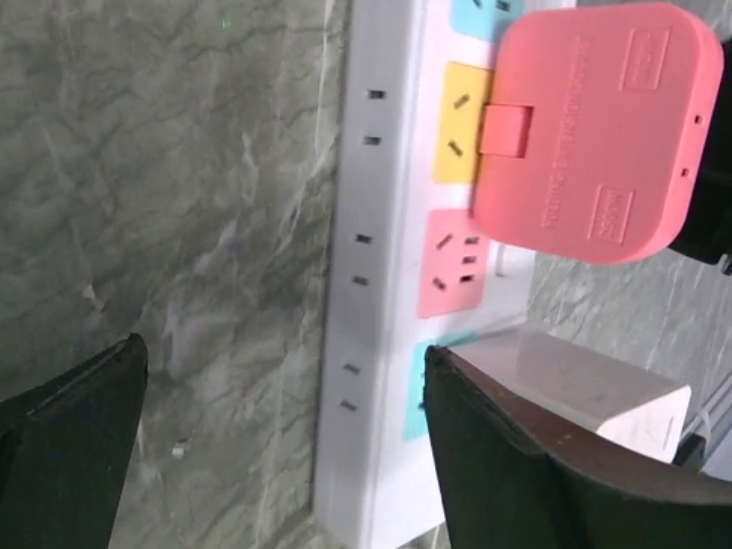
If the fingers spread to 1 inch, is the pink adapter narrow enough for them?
no
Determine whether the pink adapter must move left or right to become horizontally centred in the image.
left
